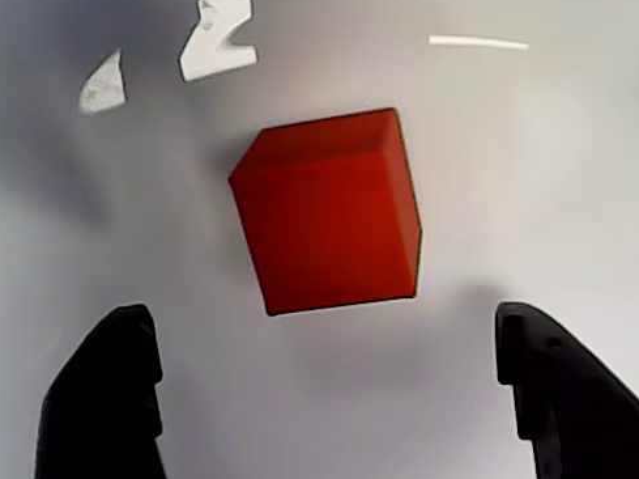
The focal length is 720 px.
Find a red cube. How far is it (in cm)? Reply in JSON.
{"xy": [323, 186], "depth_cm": 8.8}
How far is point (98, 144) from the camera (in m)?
0.11
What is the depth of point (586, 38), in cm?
9.5
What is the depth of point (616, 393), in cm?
8.1
